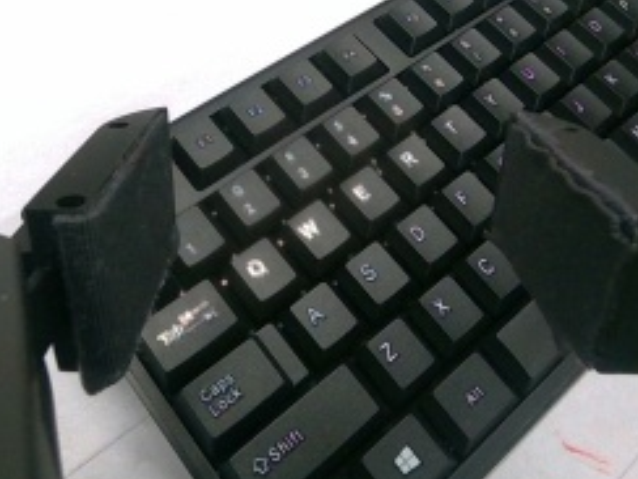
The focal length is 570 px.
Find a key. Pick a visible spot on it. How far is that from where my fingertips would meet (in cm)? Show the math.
Where the fingertips would meet: pixel (323, 179), depth ≈ 10.8 cm
Key: pixel (296, 446), depth ≈ 13.1 cm
Forward = object depth - fingertip depth = 13.1 - 10.8 = 2.3 cm
Right of the fingertips ≈ -0.5 cm
Down from the fingertips ≈ 6.1 cm
Straight-line distance = √(forward² + right² + down²) = √(2.3² + (-0.5)² + 6.1²) = 6.5 cm
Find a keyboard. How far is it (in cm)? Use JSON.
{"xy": [354, 365], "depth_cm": 14.3}
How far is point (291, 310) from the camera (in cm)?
14.4
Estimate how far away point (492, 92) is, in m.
0.182
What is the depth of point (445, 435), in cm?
14.0
